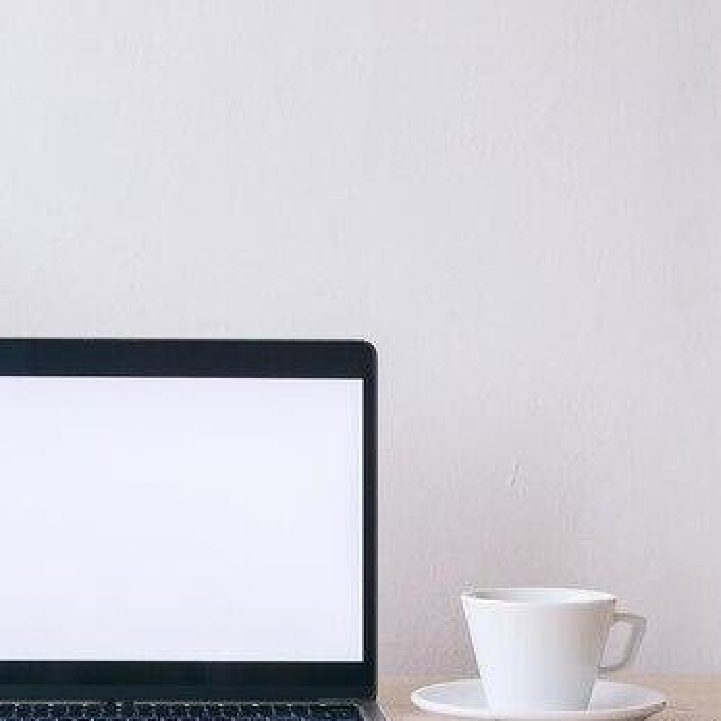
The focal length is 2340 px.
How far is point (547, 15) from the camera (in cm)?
154.3
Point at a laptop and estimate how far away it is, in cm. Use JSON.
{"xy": [109, 557], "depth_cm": 137.5}
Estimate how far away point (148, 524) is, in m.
1.378
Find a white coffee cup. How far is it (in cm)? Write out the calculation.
Location: (545, 645)
Opposite edges: (472, 647), (643, 638)
Size in pixels = sqrt((643 - 472)^2 + (647 - 638)^2) = 171 px
Real size ≈ 9.4 cm
Depth = focal length * real size / size in pixels = 2340 * 9.4 / 171 = 128.6 cm
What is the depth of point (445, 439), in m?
1.536
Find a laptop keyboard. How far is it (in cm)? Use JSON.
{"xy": [104, 719], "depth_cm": 130.8}
